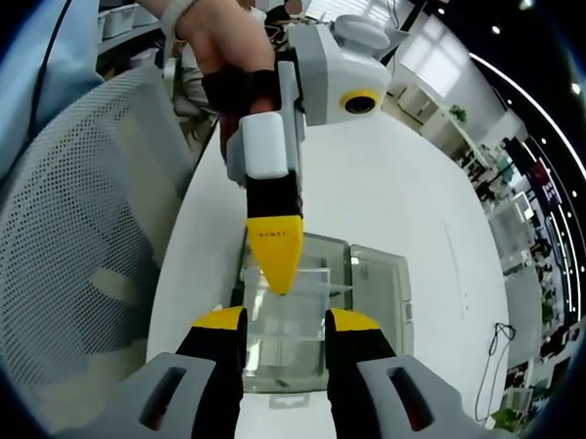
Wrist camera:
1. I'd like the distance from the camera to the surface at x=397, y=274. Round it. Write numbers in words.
twenty-six centimetres
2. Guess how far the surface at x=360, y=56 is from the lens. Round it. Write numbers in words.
nine centimetres
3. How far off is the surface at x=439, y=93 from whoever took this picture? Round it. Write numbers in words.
three hundred twenty-seven centimetres
